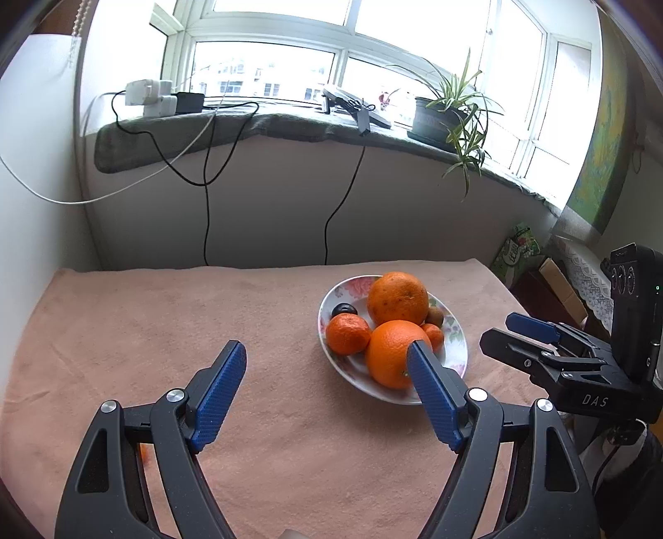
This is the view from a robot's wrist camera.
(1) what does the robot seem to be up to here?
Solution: it seems to be handling fruit, maybe putting it on a plate or picking it off.
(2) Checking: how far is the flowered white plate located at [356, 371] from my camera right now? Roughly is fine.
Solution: I'd estimate 23 cm.
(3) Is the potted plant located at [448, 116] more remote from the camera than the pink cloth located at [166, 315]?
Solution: Yep.
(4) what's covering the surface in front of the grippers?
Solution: a pinkish cloth
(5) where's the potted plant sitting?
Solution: on the windowsill
